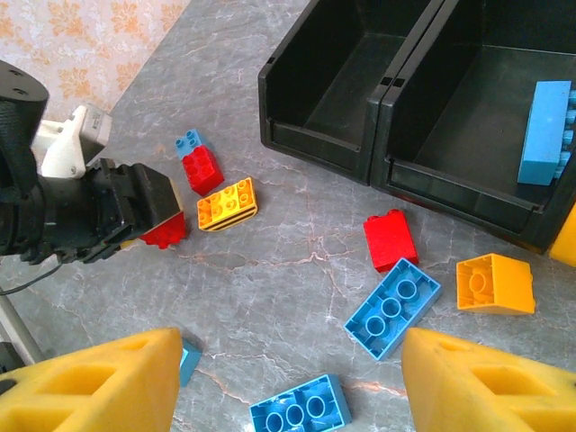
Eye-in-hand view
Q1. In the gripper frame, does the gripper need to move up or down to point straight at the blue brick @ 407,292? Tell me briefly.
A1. It's down in the gripper's frame.

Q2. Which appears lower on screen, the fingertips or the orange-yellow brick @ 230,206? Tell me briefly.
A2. The fingertips are lower in the picture.

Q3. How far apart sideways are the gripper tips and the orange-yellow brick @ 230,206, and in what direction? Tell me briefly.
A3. Close to 0.058 meters left.

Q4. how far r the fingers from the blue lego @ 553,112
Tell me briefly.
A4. Something like 0.239 meters.

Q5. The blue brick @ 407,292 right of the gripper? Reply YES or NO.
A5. YES

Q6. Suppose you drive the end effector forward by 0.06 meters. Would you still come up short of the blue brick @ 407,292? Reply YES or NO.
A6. YES

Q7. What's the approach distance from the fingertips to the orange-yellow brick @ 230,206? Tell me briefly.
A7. Looks like 0.235 meters.

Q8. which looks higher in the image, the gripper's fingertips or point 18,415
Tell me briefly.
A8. The gripper's fingertips are higher in the image.

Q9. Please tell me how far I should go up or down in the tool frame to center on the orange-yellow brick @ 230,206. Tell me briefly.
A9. You'd move 0.068 meters down.

